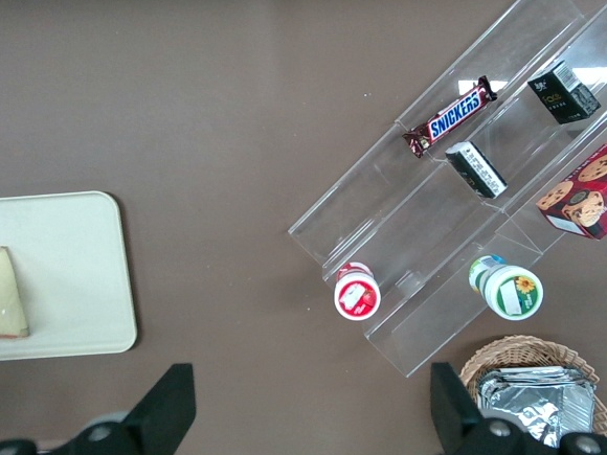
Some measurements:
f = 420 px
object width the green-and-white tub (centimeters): 4.6
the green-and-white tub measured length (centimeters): 8.1
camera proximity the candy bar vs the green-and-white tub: green-and-white tub
